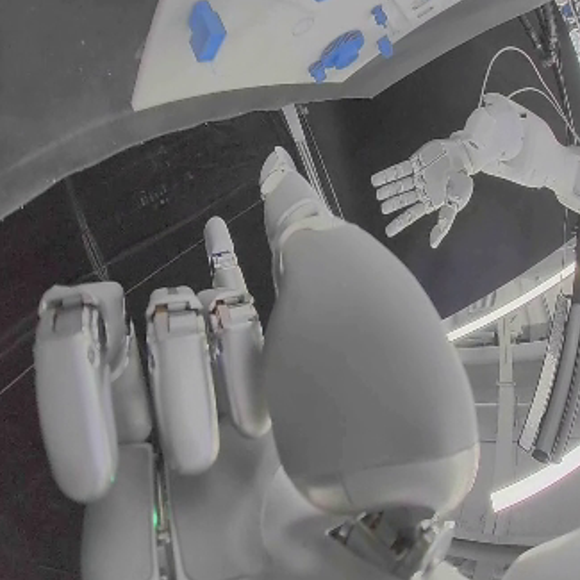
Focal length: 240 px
Along the optical axis, what's the offset from point 348,41 to point 195,225? Reply in plain English.
Answer:
Close to 0.482 m.
How far does point 165,243 lie from the point of view of this shot? Reply in plain English.
Answer:
I'd estimate 0.652 m.
How far into the scene is point 284,50, counting from the camera? Reply in plain English.
Answer:
Point 284,50 sits about 0.201 m away.
